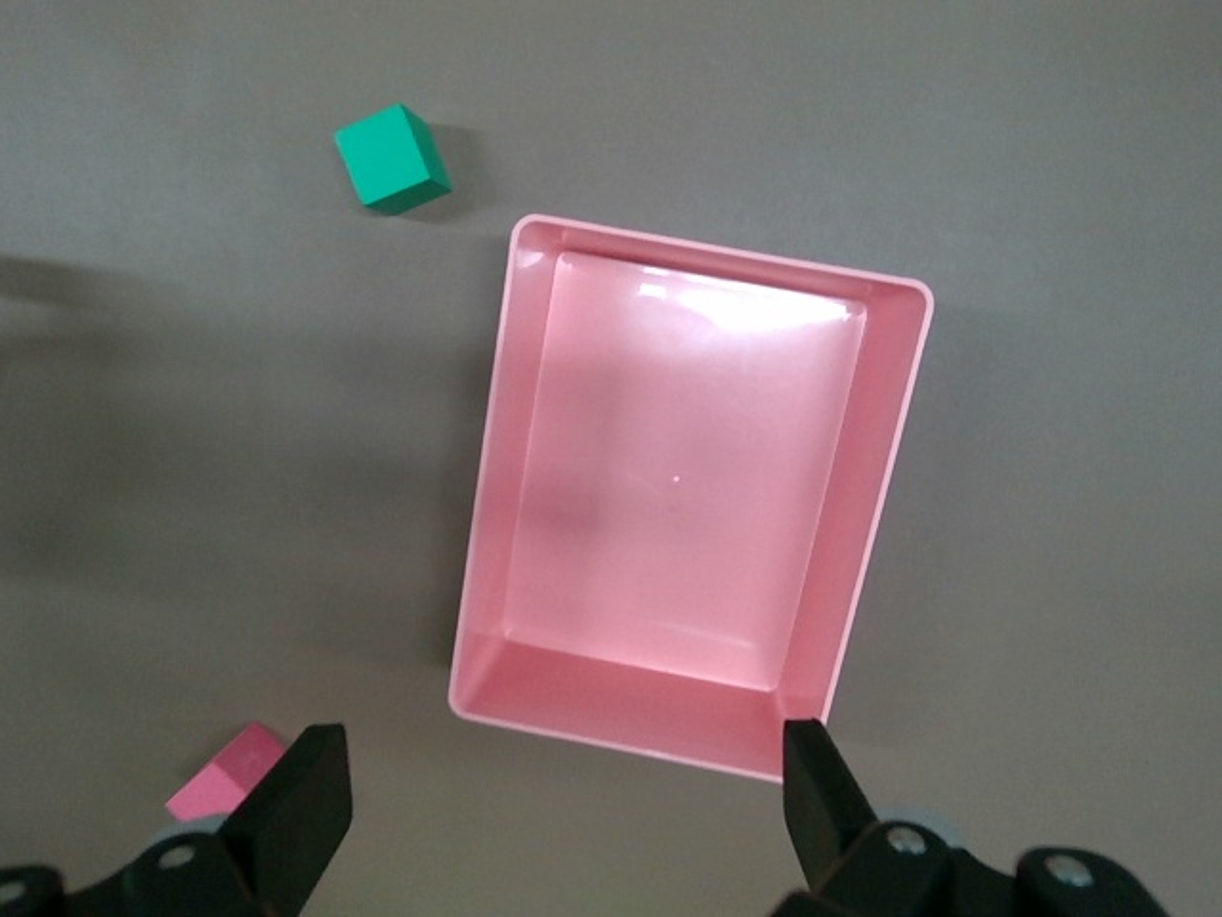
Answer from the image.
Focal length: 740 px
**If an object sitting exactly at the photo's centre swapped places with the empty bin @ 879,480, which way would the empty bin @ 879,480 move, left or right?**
Left

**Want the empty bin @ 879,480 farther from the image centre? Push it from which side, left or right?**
Left

